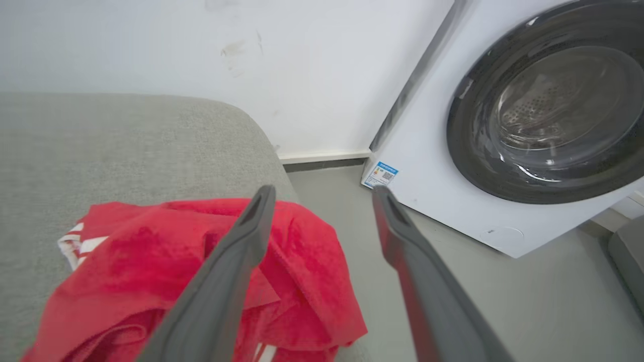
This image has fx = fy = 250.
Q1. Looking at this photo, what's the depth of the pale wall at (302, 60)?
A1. 53.5 cm

